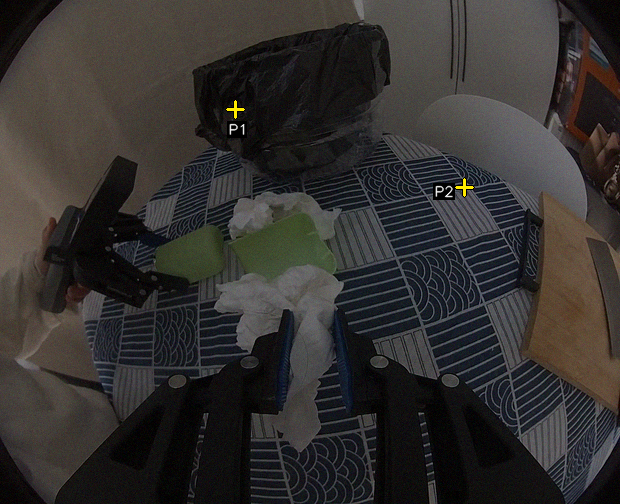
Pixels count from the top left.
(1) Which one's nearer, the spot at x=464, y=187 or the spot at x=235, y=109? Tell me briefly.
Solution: Should be the spot at x=235, y=109.
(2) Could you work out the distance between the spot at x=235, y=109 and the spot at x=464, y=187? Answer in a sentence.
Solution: It's about 29.6 centimetres.
